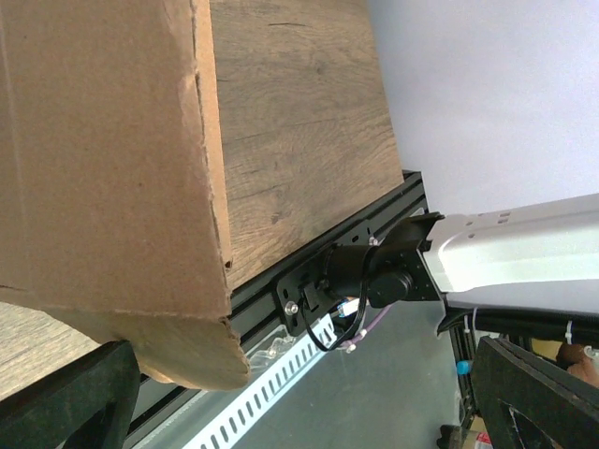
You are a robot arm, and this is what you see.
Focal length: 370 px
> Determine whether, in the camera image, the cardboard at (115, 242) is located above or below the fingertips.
above
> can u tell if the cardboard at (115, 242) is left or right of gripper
left
